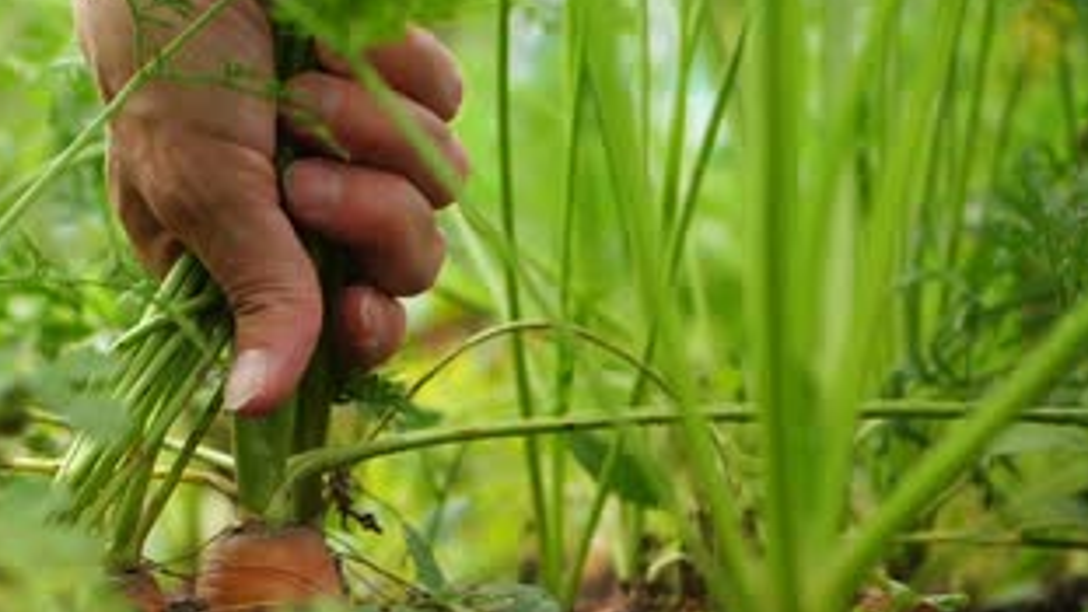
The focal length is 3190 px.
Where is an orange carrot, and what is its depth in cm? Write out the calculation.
Pixel: (267, 571)
Endpoints: (197, 585), (337, 561)
Apparent span = sqrt((337 - 197)^2 + (585 - 561)^2) = 142 px
True span ≈ 3.8 cm
Depth = focal length * true span / apparent span = 3190 * 3.8 / 142 = 85.4 cm
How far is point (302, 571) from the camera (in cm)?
85.3
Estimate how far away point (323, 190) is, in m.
0.871
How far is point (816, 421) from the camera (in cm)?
67.8
